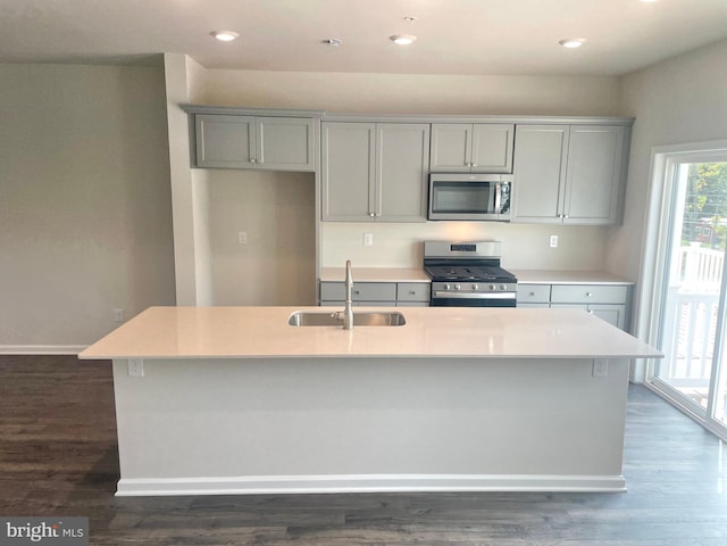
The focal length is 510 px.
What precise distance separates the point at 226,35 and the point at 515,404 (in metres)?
2.98

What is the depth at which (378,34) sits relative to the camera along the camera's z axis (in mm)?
3408

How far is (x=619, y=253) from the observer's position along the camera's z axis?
4555 mm

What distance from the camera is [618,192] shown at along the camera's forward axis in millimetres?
4434

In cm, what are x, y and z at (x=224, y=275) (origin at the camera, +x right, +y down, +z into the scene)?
(-132, 3, 482)

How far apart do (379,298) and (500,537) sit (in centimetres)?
227

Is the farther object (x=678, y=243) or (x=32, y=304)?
(x=32, y=304)

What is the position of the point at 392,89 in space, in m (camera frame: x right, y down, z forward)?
(0.26, -1.67, 4.62)

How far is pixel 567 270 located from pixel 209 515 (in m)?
3.77

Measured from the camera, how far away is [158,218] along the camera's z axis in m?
4.69

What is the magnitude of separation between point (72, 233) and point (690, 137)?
518cm

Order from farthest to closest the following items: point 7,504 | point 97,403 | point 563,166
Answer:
point 563,166 > point 97,403 > point 7,504

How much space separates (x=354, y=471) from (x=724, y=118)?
3.24 metres

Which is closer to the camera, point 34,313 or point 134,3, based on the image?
point 134,3

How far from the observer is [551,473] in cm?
274

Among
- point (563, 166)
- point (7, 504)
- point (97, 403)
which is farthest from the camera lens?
point (563, 166)

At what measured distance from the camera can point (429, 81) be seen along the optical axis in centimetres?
461

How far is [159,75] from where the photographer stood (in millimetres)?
4512

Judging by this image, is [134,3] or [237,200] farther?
[237,200]

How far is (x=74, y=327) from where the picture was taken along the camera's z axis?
4.81 m

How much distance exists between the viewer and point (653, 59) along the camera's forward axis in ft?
12.8

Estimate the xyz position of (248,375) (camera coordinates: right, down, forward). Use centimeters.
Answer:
(-59, 53, 261)

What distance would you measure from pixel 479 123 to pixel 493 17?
4.41ft
